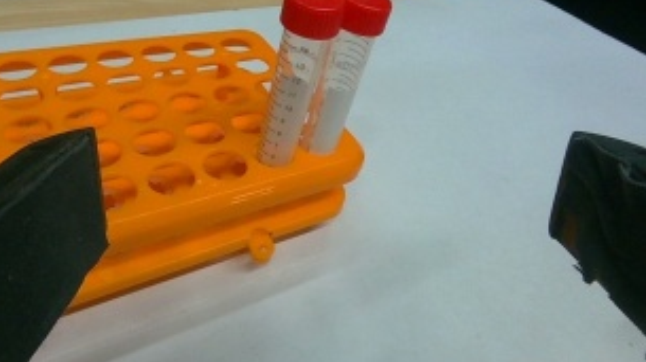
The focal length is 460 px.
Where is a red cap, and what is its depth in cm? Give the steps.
Position in the image: (312, 1)
Opposite edges: (285, 3), (341, 17)
Size in pixels = sqrt((341 - 285)^2 + (17 - 3)^2) = 58 px
Actual size: about 1.9 cm
Depth = focal length * actual size / size in pixels = 460 * 1.9 / 58 = 15.1 cm
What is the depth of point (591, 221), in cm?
7.5
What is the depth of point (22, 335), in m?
0.065
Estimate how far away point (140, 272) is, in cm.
17.6
